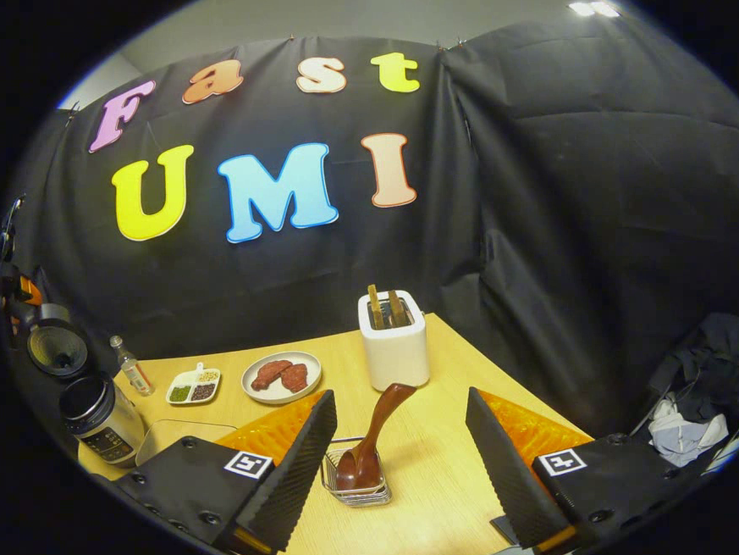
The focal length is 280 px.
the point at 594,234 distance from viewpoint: 57.1 centimetres
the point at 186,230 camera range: 72.9 centimetres
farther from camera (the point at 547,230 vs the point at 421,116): the point at 421,116
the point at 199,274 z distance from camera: 77.6 centimetres
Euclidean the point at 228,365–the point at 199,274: 35.0 centimetres
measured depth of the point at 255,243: 83.0 centimetres
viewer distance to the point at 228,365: 69.8 centimetres
